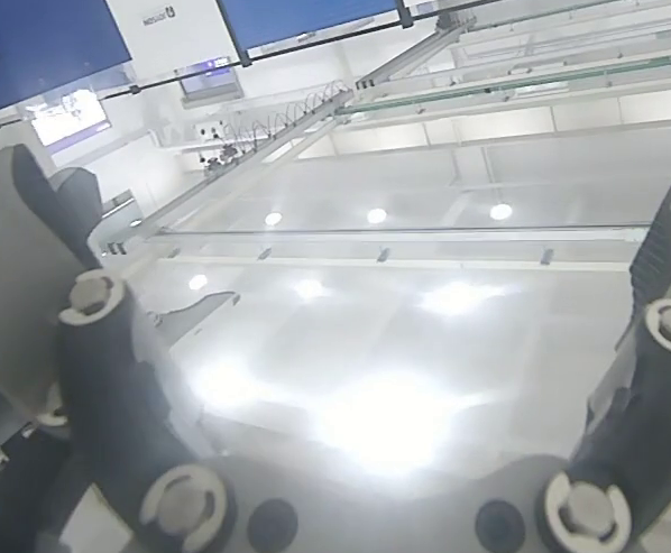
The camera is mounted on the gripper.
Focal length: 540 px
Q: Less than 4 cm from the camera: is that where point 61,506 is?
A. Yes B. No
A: B
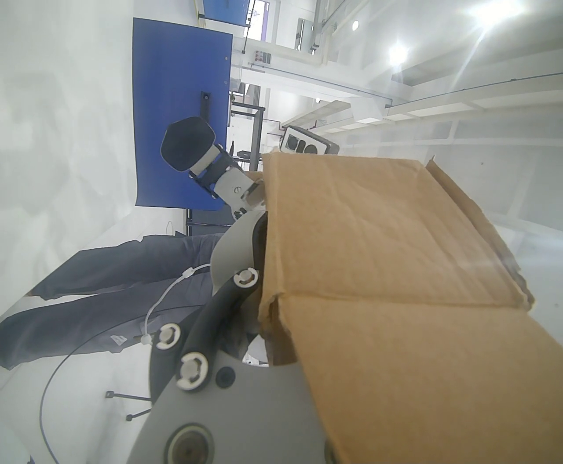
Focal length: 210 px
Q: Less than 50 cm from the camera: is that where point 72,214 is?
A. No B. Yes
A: B
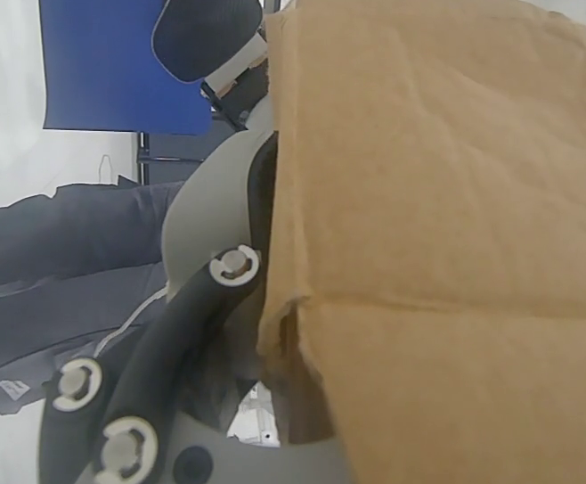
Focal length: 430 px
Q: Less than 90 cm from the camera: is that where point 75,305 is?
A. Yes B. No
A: A
